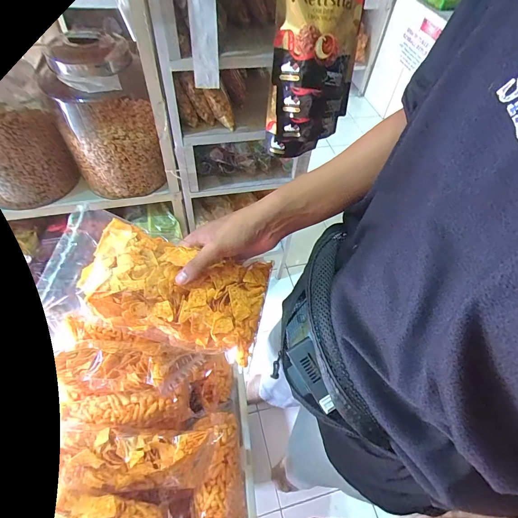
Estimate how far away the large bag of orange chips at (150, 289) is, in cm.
38.9
